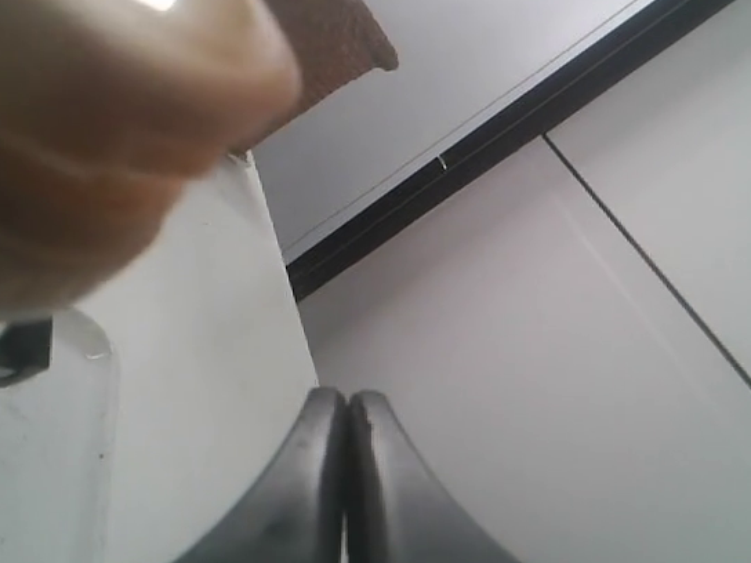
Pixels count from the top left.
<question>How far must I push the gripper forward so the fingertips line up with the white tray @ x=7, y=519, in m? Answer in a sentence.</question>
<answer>The forward offset of the white tray @ x=7, y=519 from the gripper's fingertips along the approach axis is 0.142m.</answer>
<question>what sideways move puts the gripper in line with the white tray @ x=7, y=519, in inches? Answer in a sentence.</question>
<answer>Lining my fingers up with the white tray @ x=7, y=519 takes a sideways move of 5.8in to the left.</answer>
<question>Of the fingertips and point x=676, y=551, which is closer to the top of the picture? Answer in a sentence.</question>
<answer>The fingertips are closer to the top edge than point x=676, y=551.</answer>
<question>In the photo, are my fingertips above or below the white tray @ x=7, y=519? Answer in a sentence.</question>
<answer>The fingertips appear above the white tray @ x=7, y=519 in the photo.</answer>
